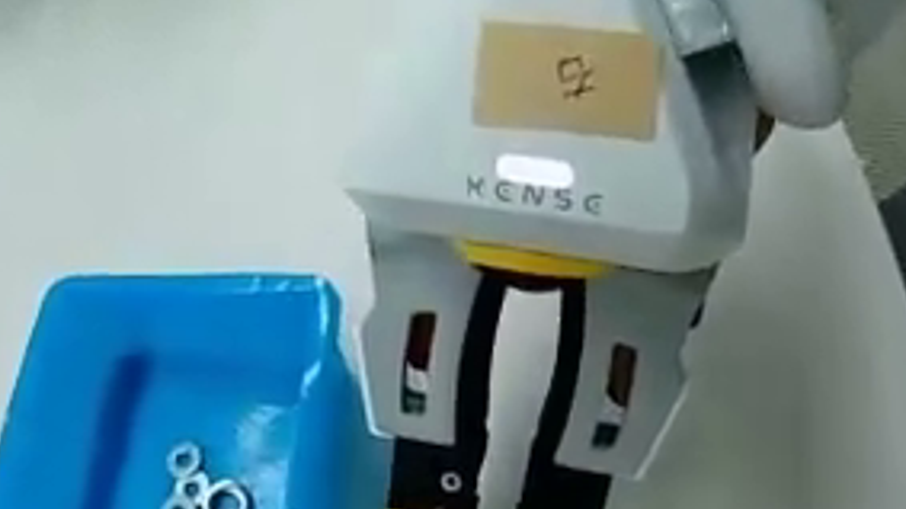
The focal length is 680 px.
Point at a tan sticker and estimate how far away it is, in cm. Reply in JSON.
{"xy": [542, 78], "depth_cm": 9.1}
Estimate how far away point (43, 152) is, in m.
0.351
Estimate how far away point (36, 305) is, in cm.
28.4
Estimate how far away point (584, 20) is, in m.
0.091
